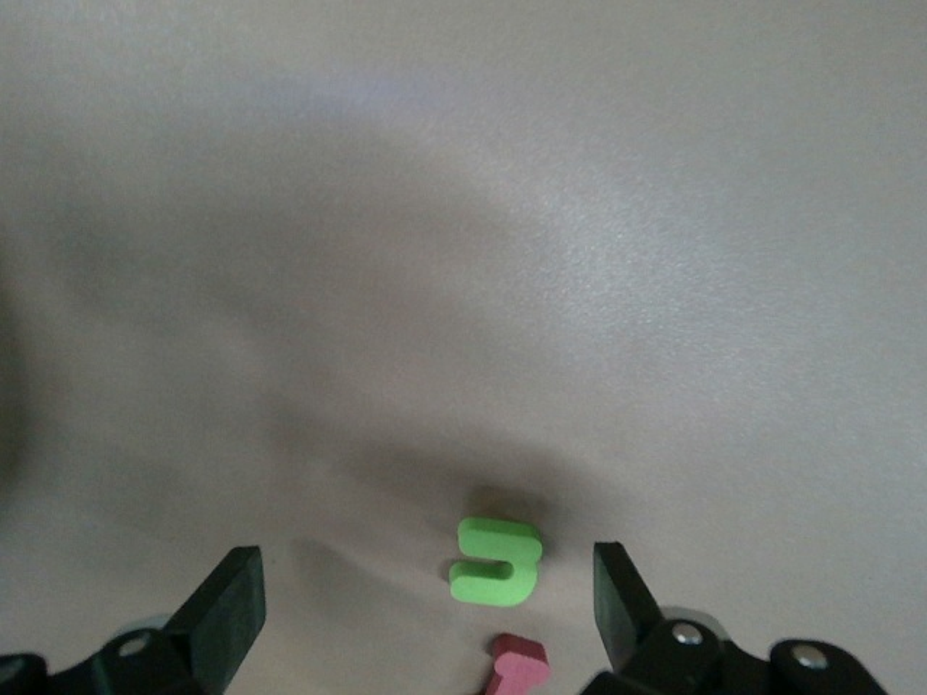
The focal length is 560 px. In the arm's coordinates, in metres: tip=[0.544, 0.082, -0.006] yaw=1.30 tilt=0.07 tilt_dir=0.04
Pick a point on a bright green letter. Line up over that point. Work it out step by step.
Bright green letter: pixel (497, 553)
Spot straight below the gripper: (429, 549)
Error right in the picture: about 0.019 m
Error up in the picture: about 0.002 m
Picture right, in the arm's axes = (cos(yaw), sin(yaw)) = (cos(1.30), sin(1.30)) = (0.267, 0.964)
Picture up, in the arm's axes = (-sin(yaw), cos(yaw)) = (-0.964, 0.267)
Move = error right * picture right + error up * picture up = 0.019 * (0.267, 0.964) + 0.002 * (-0.964, 0.267) = (0.003, 0.019) m
Goal = tip + move = (0.544, 0.082) + (0.003, 0.019) = (0.547, 0.101) m
Distance to move = sqrt(0.003^2 + 0.019^2) = 0.019 m
Lined up to begin with (within 0.02 m)? 0.019 < 0.02, so yes
